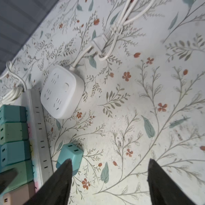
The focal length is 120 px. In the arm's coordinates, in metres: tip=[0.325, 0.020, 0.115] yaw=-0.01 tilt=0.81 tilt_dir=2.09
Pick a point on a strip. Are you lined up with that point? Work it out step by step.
Strip: at (38, 124)
Going straight down, the gripper lands at: (139, 145)
Gap right in the image ≈ -0.244 m
Gap up in the image ≈ 0.035 m
Image right, in the arm's axes = (cos(yaw), sin(yaw)) = (cos(-0.01), sin(-0.01)) = (1.000, -0.010)
Image up, in the arm's axes = (-sin(yaw), cos(yaw)) = (0.010, 1.000)
Move = gap right × image right + gap up × image up = -0.244 × (1.000, -0.010) + 0.035 × (0.010, 1.000) = (-0.244, 0.037) m
Target = tip + move = (0.325, 0.020) + (-0.244, 0.037) = (0.081, 0.057) m
Length of the move = √((-0.244)² + 0.037²) = 0.247 m
Lined up (within 0.02 m)? 0.247 ≥ 0.02, so no
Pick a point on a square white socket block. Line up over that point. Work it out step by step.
Square white socket block: at (62, 92)
Going straight down, the gripper lands at: (139, 145)
Gap right in the image ≈ -0.152 m
Gap up in the image ≈ 0.095 m
Image right, in the arm's axes = (cos(yaw), sin(yaw)) = (cos(-0.01), sin(-0.01)) = (1.000, -0.010)
Image up, in the arm's axes = (-sin(yaw), cos(yaw)) = (0.010, 1.000)
Move = gap right × image right + gap up × image up = -0.152 × (1.000, -0.010) + 0.095 × (0.010, 1.000) = (-0.151, 0.097) m
Target = tip + move = (0.325, 0.020) + (-0.151, 0.097) = (0.174, 0.117) m
Length of the move = √((-0.151)² + 0.097²) = 0.179 m
Already lined up (within 0.02 m)? 0.179 ≥ 0.02, so no
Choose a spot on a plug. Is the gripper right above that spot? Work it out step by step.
Plug: at (70, 152)
Going straight down, the gripper lands at: (139, 145)
Gap right in the image ≈ -0.127 m
Gap up in the image ≈ -0.016 m
Image right, in the arm's axes = (cos(yaw), sin(yaw)) = (cos(-0.01), sin(-0.01)) = (1.000, -0.010)
Image up, in the arm's axes = (-sin(yaw), cos(yaw)) = (0.010, 1.000)
Move = gap right × image right + gap up × image up = -0.127 × (1.000, -0.010) + (-0.016) × (0.010, 1.000) = (-0.127, -0.015) m
Target = tip + move = (0.325, 0.020) + (-0.127, -0.015) = (0.198, 0.005) m
Length of the move = √((-0.127)² + (-0.015)²) = 0.128 m
Lined up (within 0.02 m)? 0.128 ≥ 0.02, so no
